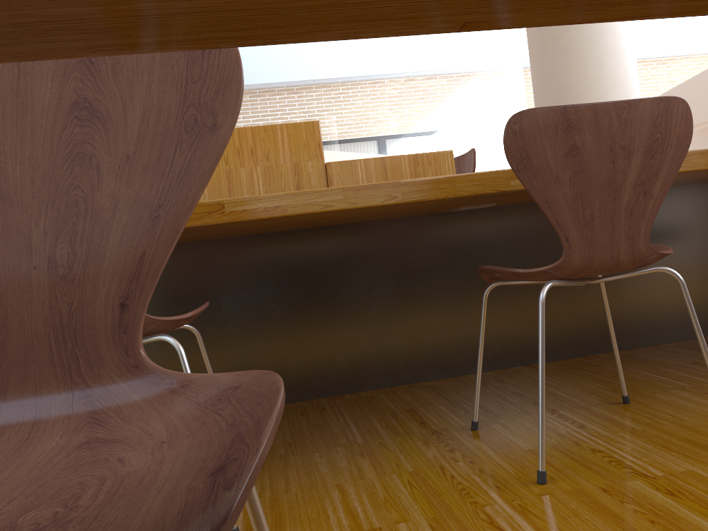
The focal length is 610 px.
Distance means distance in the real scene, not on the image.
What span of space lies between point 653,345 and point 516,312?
1.75ft

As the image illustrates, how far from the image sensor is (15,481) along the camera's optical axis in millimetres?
350

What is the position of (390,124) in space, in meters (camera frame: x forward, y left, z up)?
(6.88, -0.41, 1.58)

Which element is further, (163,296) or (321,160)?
(321,160)

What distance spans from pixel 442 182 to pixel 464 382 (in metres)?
0.89

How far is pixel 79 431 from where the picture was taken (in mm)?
429

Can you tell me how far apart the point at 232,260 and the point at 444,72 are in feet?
18.5

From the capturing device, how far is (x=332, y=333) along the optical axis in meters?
2.01

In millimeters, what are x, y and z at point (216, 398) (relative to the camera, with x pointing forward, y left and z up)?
(425, 95, -92)

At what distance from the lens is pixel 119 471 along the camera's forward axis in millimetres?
335

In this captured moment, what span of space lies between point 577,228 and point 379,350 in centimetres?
99

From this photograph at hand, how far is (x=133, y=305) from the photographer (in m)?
0.48

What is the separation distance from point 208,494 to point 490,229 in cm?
194

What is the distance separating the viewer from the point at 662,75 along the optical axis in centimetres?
481

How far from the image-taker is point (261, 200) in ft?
4.11

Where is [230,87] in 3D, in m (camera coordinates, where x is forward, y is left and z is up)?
(0.51, 0.10, 0.15)

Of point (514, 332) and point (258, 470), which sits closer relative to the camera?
point (258, 470)

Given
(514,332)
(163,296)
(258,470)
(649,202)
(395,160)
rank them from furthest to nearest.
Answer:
1. (395,160)
2. (514,332)
3. (163,296)
4. (649,202)
5. (258,470)

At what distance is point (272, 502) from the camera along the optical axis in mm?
1202

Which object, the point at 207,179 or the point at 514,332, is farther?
the point at 514,332

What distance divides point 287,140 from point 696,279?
156 cm

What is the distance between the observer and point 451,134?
6991 millimetres

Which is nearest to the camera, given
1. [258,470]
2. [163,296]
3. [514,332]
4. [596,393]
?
[258,470]
